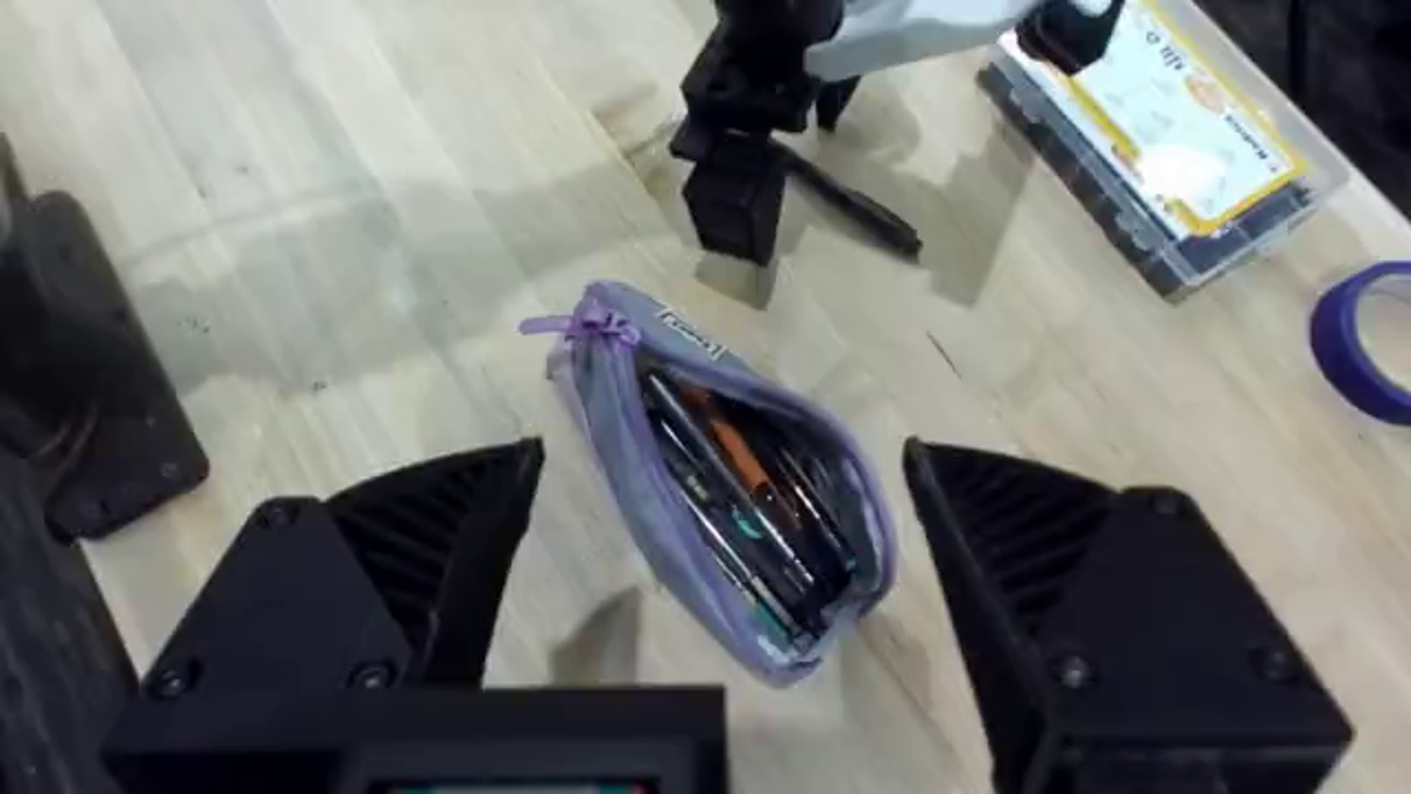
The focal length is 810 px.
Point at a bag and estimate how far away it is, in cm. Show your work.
Position in the image: (728, 497)
Opposite edges: (603, 280), (835, 629)
Size in the image = sqrt((835 - 603)**2 + (629 - 280)**2) = 419 px
Actual size ~ 20.9 cm
Depth = focal length * actual size / size in the image = 810 * 20.9 / 419 = 40.4 cm
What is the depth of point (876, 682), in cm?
41.8
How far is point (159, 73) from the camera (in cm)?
50.6
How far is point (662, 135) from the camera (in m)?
0.511
